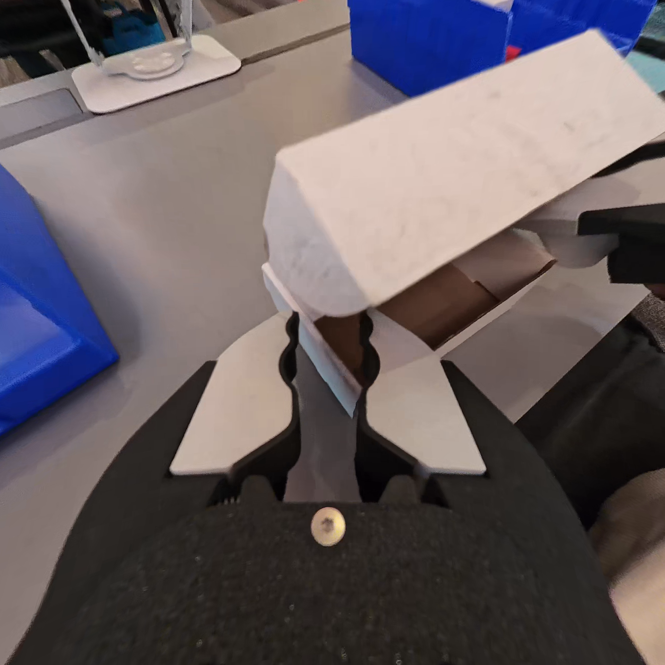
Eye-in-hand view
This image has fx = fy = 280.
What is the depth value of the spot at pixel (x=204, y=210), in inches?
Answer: Depth: 11.2 in.
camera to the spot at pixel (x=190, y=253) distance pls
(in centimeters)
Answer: It's roughly 25.8 cm from the lens.
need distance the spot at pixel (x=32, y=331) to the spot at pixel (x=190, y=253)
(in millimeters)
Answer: Around 135 mm, point to point.
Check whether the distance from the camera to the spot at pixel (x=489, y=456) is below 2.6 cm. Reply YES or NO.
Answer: NO
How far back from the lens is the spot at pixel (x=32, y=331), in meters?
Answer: I'd estimate 0.223 m.
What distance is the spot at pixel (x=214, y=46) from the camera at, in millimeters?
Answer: Its depth is about 455 mm.
